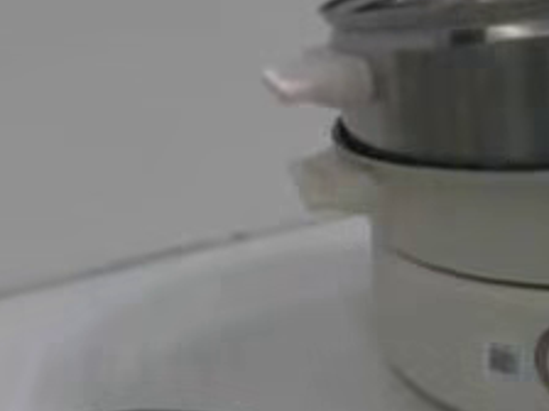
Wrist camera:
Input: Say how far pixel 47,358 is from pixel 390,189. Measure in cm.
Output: Estimated: 32.0 cm.
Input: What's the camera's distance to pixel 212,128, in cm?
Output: That's 74.8 cm.
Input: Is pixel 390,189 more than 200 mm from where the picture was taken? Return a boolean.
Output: true
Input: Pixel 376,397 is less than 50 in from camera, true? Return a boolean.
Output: true
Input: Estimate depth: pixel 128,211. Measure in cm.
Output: 75.4 cm from the camera.
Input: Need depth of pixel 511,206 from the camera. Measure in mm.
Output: It's roughly 370 mm from the lens.
